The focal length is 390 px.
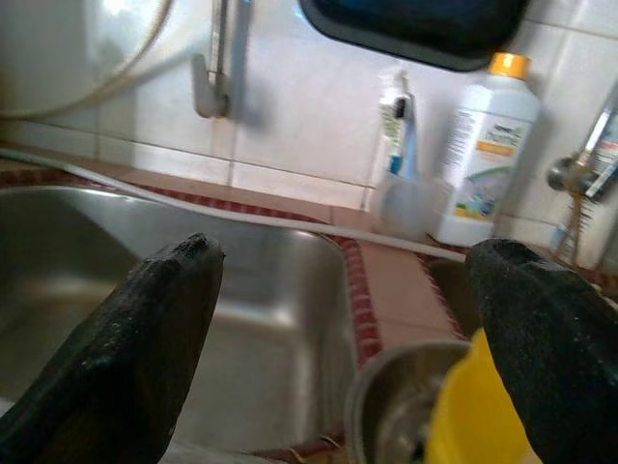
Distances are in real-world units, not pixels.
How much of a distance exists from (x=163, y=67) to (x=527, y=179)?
48.9cm

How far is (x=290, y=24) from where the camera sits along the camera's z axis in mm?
467

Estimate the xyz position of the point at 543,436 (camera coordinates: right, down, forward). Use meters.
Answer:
(0.043, 0.038, 0.071)

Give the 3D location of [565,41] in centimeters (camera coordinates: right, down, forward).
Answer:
(30.4, -21.9, 46.1)

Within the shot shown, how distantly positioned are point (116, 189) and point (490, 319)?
1.522 feet

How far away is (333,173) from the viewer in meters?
0.53

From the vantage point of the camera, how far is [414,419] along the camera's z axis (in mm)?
189

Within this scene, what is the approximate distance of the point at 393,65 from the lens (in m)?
0.48

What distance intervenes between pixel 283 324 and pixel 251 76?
0.31m

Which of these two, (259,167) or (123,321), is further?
(259,167)

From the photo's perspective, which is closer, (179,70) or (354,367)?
(354,367)

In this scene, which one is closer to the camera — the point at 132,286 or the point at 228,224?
the point at 132,286

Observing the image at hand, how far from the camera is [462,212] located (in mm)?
455

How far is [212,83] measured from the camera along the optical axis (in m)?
0.44

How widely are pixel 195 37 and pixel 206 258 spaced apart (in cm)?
46.4

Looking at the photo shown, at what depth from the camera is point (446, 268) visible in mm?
445

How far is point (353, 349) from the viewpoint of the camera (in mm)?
273
